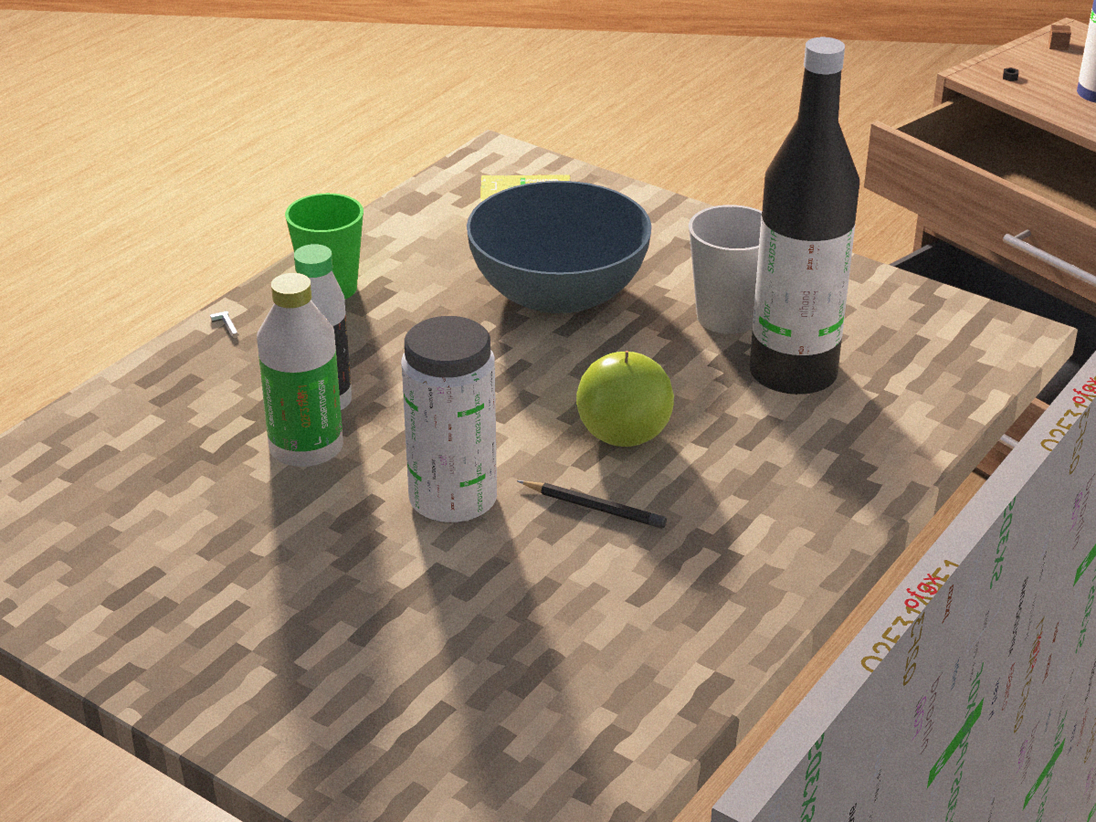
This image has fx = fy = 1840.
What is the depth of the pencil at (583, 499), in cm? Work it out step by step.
Real span ≈ 12.5 cm
Opposite edges: (517, 480), (665, 523)
Span in the image = sqrt((665 - 517)^2 + (523 - 480)^2) = 154 px
Depth = focal length * real span / span in the image = 1840 * 12.5 / 154 = 149.4 cm
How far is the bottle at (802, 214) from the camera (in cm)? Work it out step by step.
Real span ≈ 7.5 cm
Opposite edges: (761, 210), (855, 220)
Span in the image = sqrt((855 - 761)^2 + (220 - 210)^2) = 95 px
Depth = focal length * real span / span in the image = 1840 * 7.5 / 95 = 145.3 cm
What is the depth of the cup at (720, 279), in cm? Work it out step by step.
Real span ≈ 11.3 cm
Opposite edges: (716, 332), (726, 205)
Span in the image = sqrt((726 - 716)^2 + (332 - 205)^2) = 127 px
Depth = focal length * real span / span in the image = 1840 * 11.3 / 127 = 163.7 cm
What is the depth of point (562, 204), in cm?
171.6
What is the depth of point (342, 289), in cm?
166.1
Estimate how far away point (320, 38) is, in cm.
383.4
